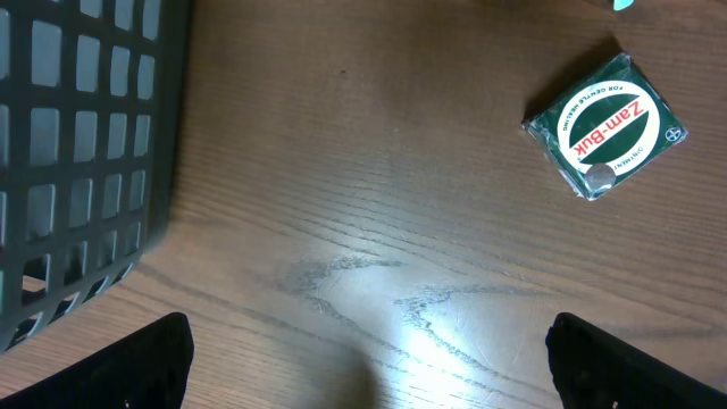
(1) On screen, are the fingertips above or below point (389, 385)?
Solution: Above
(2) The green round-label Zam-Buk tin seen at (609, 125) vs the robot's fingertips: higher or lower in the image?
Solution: Higher
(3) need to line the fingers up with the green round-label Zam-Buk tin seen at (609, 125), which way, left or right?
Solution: Right
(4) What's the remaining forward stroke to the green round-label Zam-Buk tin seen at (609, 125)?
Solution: About 14.3 centimetres
